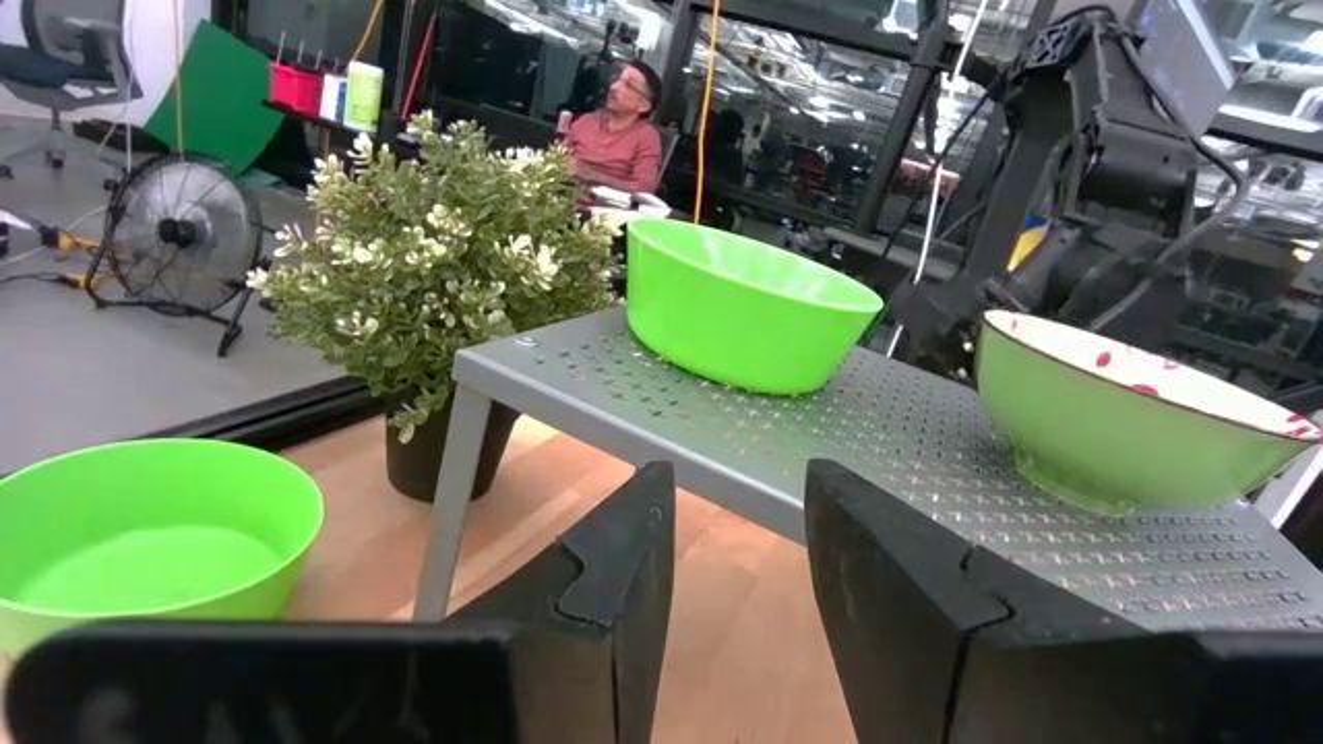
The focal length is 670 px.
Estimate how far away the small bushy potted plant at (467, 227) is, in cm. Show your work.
Physical size ~ 14.7 cm
Opposite edges: (342, 365), (537, 151)
Size in the image = sqrt((537 - 342)**2 + (365 - 151)**2) = 290 px
Distance = focal length * physical size / size in the image = 670 * 14.7 / 290 = 34.0 cm
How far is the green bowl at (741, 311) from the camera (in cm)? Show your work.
Physical size ~ 10.1 cm
Opposite edges: (626, 274), (850, 348)
Size in the image = sqrt((850 - 626)**2 + (348 - 274)**2) = 236 px
Distance = focal length * physical size / size in the image = 670 * 10.1 / 236 = 28.7 cm
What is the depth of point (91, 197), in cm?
312.7
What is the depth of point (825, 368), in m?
0.29
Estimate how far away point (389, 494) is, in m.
0.40
